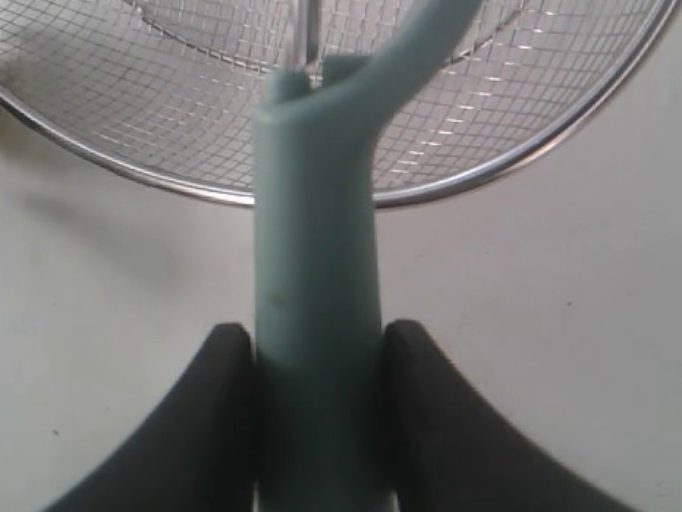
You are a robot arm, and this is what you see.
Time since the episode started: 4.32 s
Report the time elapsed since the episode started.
4.32 s
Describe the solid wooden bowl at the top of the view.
It's metal wire mesh, not solid wood.
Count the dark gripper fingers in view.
There are two dark gripper fingers.
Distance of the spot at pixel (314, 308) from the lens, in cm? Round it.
10
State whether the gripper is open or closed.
Closed around a green object.
